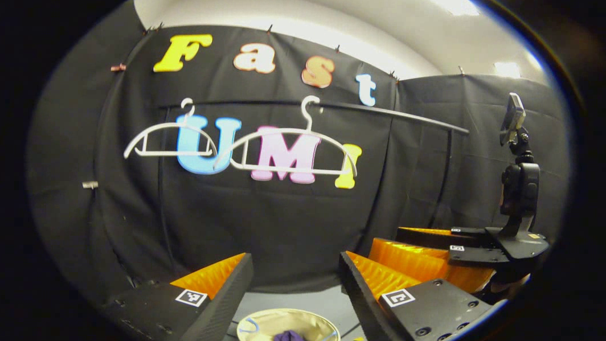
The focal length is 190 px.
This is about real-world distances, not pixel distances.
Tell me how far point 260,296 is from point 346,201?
2.728ft

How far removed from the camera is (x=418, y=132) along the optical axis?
92.8cm

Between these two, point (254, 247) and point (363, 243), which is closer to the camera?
point (254, 247)

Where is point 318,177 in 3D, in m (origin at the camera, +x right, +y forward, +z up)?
(0.082, 0.950, -0.044)

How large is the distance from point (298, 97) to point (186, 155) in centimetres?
66.0

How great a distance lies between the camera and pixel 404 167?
101.2 cm

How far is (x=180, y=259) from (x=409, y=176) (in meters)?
1.482

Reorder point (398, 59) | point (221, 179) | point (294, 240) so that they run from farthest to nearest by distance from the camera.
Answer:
point (398, 59) > point (294, 240) > point (221, 179)

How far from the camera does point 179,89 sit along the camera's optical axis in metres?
0.672

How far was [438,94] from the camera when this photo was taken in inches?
32.41

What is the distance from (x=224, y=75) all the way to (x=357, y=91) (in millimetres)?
794

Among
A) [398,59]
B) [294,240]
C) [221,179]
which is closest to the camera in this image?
[221,179]

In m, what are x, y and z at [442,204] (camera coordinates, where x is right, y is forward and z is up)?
(0.780, 0.783, -0.214)

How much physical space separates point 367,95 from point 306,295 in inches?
58.06

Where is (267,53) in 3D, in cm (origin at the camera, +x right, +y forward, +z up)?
(-19.0, 81.5, 75.3)

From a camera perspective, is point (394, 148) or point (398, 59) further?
point (398, 59)

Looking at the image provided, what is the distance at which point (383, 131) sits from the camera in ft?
3.352

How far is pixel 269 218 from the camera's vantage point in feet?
2.948

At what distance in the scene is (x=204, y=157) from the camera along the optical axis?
29.77 inches

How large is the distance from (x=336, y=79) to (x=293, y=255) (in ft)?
4.039

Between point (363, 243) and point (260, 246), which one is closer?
point (260, 246)

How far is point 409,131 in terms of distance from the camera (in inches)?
38.18

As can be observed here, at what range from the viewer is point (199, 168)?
29.62 inches
